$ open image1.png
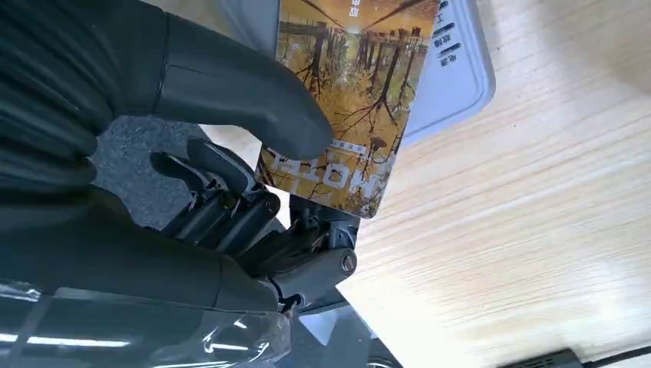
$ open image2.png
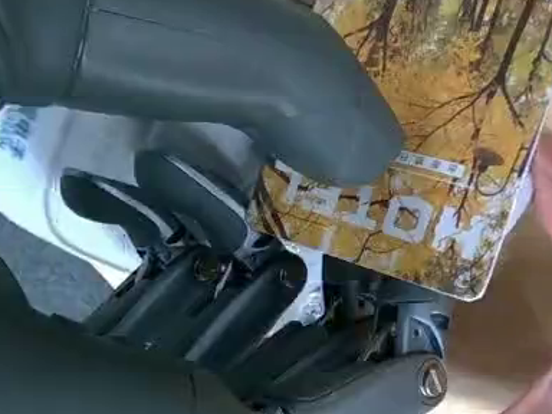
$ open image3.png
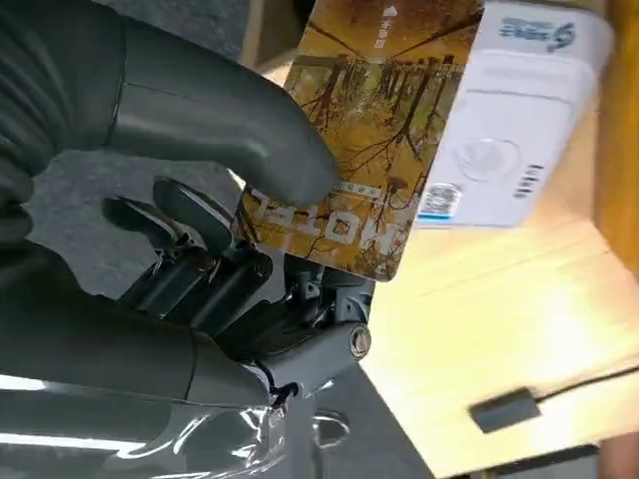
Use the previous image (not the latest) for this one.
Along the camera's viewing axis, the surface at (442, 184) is 12.0 centimeters out.
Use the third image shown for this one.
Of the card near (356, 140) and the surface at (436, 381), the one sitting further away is the surface at (436, 381).
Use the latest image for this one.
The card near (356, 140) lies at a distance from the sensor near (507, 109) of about 13.5 centimeters.
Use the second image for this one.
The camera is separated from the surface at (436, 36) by 12.1 centimeters.
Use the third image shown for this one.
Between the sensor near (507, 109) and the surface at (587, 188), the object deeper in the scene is the surface at (587, 188).
